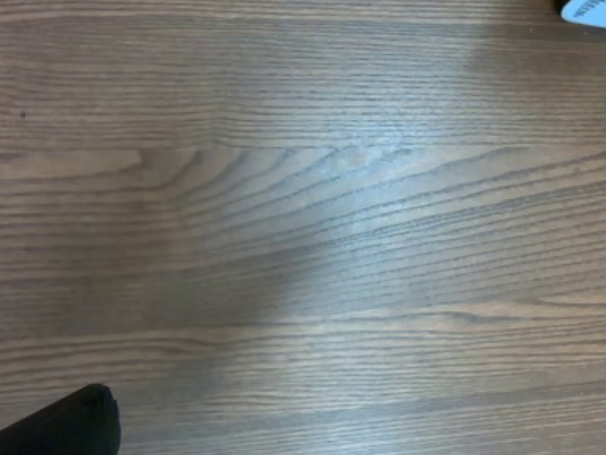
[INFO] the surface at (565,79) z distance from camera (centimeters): 37.8
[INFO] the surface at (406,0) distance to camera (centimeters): 36.7
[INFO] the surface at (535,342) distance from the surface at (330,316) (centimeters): 16.7
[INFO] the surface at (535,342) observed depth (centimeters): 38.6
